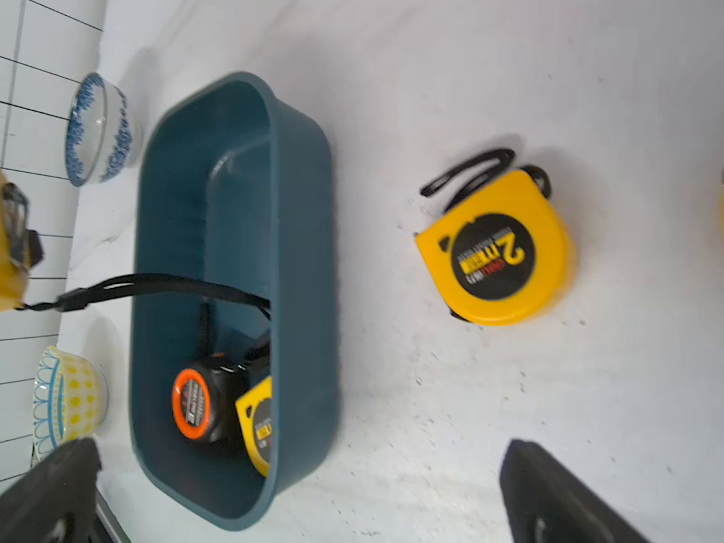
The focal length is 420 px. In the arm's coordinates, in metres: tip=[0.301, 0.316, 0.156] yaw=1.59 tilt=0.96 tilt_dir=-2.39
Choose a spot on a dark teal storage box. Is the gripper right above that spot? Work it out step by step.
Dark teal storage box: pixel (234, 224)
Spot straight below the gripper: (515, 389)
Offset right in the picture: about -0.208 m
Offset up in the picture: about 0.099 m
Picture right, in the arm's axes = (cos(yaw), sin(yaw)) = (cos(1.59), sin(1.59)) = (-0.019, 1.000)
Picture up, in the arm's axes = (-sin(yaw), cos(yaw)) = (-1.000, -0.019)
Move = offset right * picture right + offset up * picture up = -0.208 * (-0.019, 1.000) + 0.099 * (-1.000, -0.019) = (-0.095, -0.210) m
Target = tip + move = (0.301, 0.316) + (-0.095, -0.210) = (0.206, 0.106) m
Distance to move = sqrt((-0.095)^2 + (-0.210)^2) = 0.230 m
Lined up (within 0.02 m)? 0.230 >= 0.02, so no
